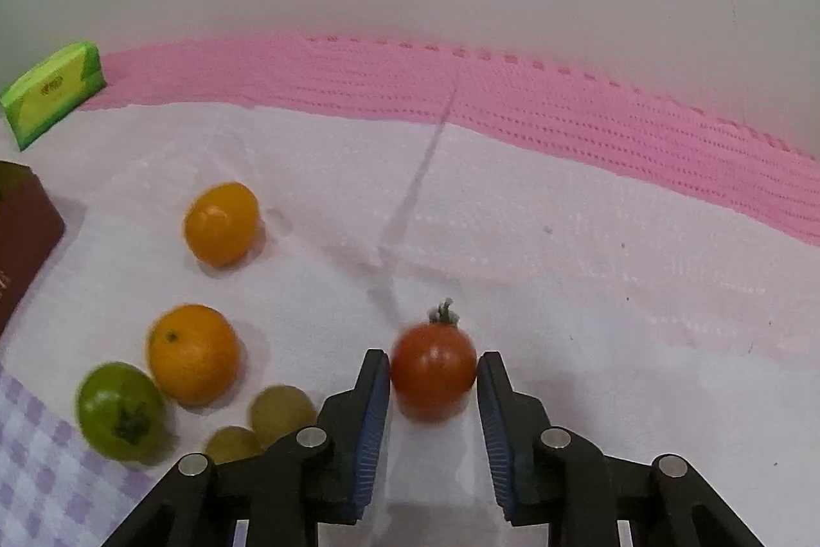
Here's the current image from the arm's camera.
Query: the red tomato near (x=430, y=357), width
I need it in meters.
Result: 0.027
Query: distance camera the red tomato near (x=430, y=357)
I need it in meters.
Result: 0.110
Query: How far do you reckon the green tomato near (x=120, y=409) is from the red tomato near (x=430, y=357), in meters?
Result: 0.108
